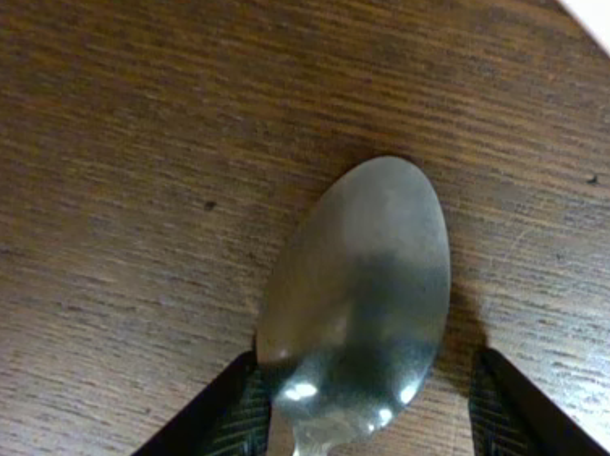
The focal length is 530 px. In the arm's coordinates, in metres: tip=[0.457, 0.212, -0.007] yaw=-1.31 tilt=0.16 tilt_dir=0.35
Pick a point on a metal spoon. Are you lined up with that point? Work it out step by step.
Metal spoon: at (360, 285)
Spot straight below the gripper: (368, 377)
Error right in the image ≈ -0.001 m
Error up in the image ≈ 0.024 m
Image right, in the arm's axes = (cos(yaw), sin(yaw)) = (cos(-1.31), sin(-1.31)) = (0.258, -0.966)
Image up, in the arm's axes = (-sin(yaw), cos(yaw)) = (0.966, 0.258)
Move = error right · image right + error up · image up = -0.001 · (0.258, -0.966) + 0.024 · (0.966, 0.258) = (0.023, 0.007) m
Goal = tip + move = (0.457, 0.212) + (0.023, 0.007) = (0.480, 0.219) m
Length of the move = √(0.023² + 0.007²) = 0.024 m
Lined up (within 0.02 m)? 0.024 ≥ 0.02, so no
